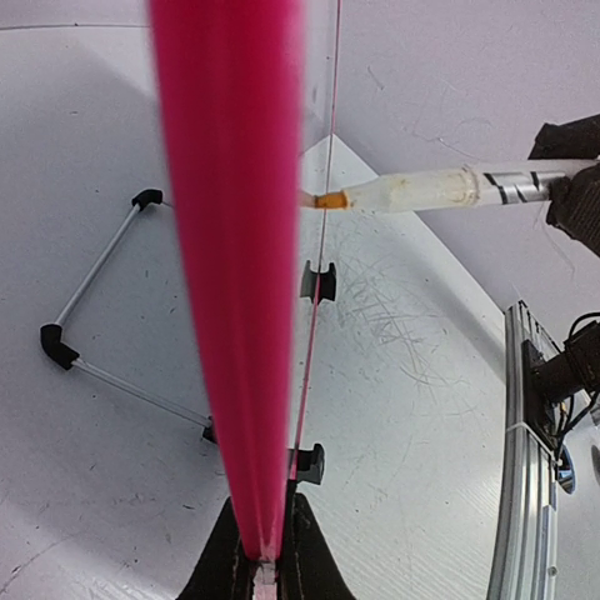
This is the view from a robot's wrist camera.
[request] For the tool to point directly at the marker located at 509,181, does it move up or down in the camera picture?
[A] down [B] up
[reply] B
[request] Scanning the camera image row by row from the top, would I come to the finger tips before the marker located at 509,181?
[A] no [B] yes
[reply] A
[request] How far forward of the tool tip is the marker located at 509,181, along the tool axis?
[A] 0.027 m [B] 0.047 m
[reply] A
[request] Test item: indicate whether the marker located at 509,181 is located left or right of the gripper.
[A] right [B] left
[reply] A
